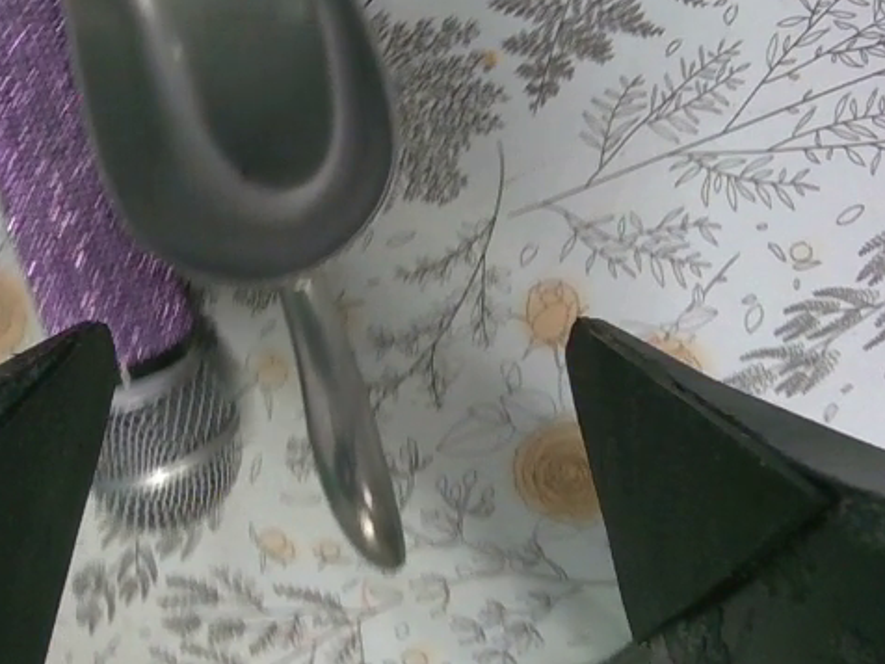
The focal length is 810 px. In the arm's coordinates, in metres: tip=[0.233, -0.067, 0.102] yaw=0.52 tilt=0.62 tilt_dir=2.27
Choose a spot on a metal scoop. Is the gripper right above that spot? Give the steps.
Metal scoop: pixel (229, 75)
Spot straight below the gripper: (386, 214)
Gap right in the image: about -0.037 m
Gap up in the image: about 0.044 m
Image right, in the arm's axes = (cos(yaw), sin(yaw)) = (cos(0.52), sin(0.52)) = (0.868, 0.497)
Image up, in the arm's axes = (-sin(yaw), cos(yaw)) = (-0.497, 0.868)
Move = gap right * image right + gap up * image up = -0.037 * (0.868, 0.497) + 0.044 * (-0.497, 0.868) = (-0.054, 0.020) m
Target = tip + move = (0.233, -0.067) + (-0.054, 0.020) = (0.179, -0.047) m
Distance to move = sqrt((-0.054)^2 + 0.020^2) = 0.058 m
Lined up (within 0.02 m)? 0.058 >= 0.02, so no
